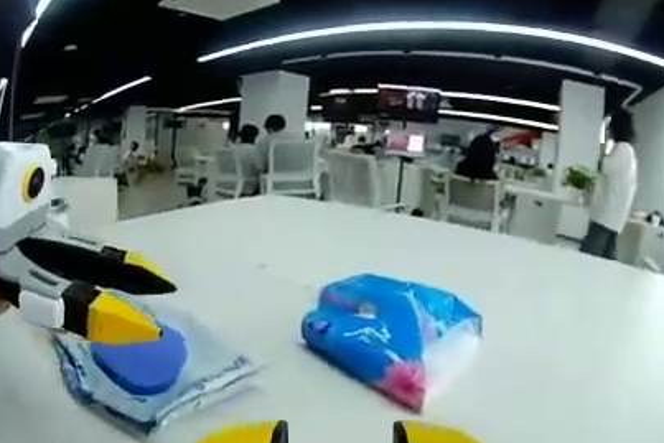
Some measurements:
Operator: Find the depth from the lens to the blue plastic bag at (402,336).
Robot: approximately 26.3 cm
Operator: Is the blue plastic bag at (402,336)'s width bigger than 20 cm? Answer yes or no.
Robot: no
